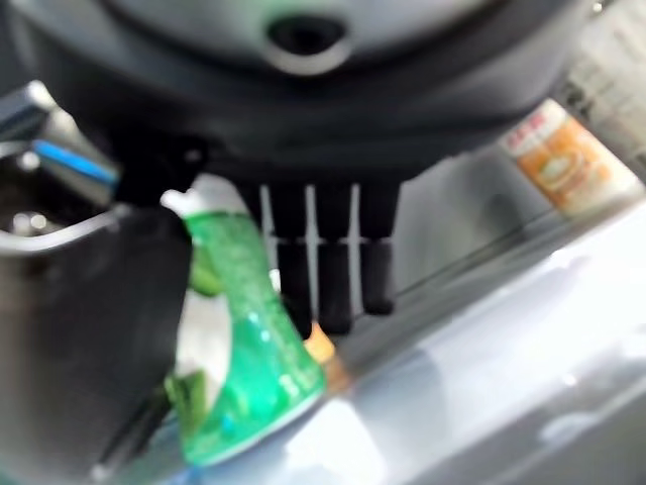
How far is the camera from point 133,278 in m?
0.069

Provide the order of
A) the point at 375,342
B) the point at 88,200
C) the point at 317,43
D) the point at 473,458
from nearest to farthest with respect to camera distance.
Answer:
the point at 317,43 < the point at 88,200 < the point at 473,458 < the point at 375,342

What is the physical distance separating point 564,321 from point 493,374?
0.096ft

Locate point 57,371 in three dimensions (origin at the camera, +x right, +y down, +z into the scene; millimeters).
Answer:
(-54, 24, 62)

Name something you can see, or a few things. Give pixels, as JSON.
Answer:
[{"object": "green cup", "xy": [242, 344]}]

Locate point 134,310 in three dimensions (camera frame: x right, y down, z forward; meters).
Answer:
(-0.044, 0.014, 0.072)

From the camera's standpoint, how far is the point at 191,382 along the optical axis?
99mm

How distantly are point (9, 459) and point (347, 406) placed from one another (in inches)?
3.29

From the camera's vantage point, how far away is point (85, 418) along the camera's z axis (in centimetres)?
7.0

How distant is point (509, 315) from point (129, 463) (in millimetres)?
124

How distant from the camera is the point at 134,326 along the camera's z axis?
7.4cm

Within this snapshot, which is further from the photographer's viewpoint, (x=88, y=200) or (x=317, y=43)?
(x=88, y=200)

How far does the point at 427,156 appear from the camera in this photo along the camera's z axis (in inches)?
2.52

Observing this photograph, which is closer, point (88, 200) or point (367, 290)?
point (88, 200)

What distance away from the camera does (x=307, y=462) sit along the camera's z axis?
0.309 ft

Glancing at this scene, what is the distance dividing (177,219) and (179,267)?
12mm

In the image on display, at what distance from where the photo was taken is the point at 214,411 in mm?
97

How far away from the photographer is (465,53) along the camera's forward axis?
0.045 m
